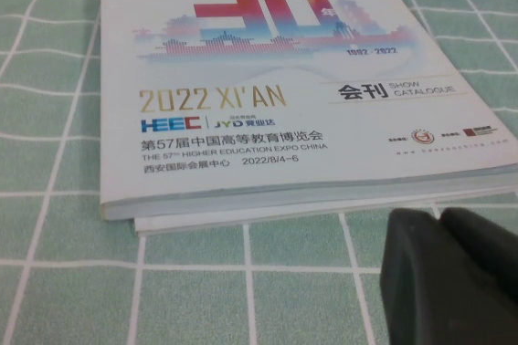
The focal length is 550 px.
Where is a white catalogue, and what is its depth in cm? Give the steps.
Pixel: (280, 81)
Edge pixels: (101, 84), (461, 74)
Size in pixels = sqrt((461 - 101)**2 + (84 - 74)**2) = 360 px
Actual size ~ 21.9 cm
Depth = focal length * actual size / size in pixels = 550 * 21.9 / 360 = 33.5 cm
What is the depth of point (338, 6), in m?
0.402
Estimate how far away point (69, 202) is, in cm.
27.7
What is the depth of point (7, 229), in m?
0.263
